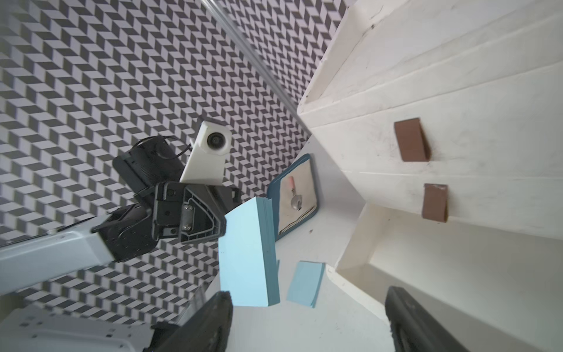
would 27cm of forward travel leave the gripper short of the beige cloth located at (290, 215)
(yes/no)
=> Yes
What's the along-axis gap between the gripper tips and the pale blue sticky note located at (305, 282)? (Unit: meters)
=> 0.205m
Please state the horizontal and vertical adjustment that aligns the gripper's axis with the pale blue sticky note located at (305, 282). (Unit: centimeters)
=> 1.9cm right, 25.1cm down
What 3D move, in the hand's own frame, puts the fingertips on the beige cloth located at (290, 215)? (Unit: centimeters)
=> 1.7cm left, 22.8cm down, 38.6cm forward
